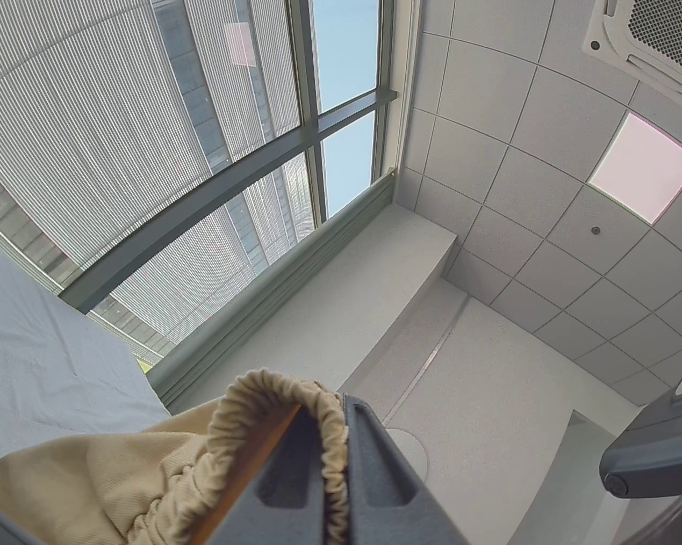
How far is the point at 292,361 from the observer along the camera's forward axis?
1993 millimetres

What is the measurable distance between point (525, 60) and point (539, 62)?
3.37 inches

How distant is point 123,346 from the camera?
1.162m

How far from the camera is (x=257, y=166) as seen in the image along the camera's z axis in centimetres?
142.8

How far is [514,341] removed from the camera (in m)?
2.868

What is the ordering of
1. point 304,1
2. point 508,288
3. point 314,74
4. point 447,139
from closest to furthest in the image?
point 304,1
point 314,74
point 447,139
point 508,288

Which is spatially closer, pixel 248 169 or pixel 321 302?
pixel 248 169

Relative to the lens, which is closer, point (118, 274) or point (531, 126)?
point (118, 274)

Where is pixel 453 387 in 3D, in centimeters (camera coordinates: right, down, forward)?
(115.1, 118.4, 264.0)

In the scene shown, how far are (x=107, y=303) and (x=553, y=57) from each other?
2788 millimetres

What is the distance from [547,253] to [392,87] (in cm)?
194.6

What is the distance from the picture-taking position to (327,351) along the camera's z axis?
2.054 metres

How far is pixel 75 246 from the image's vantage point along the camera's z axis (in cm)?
92.9

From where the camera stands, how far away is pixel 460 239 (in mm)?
2693

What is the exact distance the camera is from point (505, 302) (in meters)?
2.818

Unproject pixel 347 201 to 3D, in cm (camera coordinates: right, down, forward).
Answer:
(6.9, -68.2, 260.9)

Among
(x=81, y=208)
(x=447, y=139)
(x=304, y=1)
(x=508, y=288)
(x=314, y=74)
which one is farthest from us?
(x=508, y=288)

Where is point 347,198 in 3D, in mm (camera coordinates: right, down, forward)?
(64, -698, 2591)

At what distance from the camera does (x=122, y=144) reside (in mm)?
893

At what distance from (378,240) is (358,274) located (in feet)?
1.444

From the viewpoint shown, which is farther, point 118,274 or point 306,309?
point 306,309

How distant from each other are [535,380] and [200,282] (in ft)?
11.010

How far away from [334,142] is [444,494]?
318.6 cm
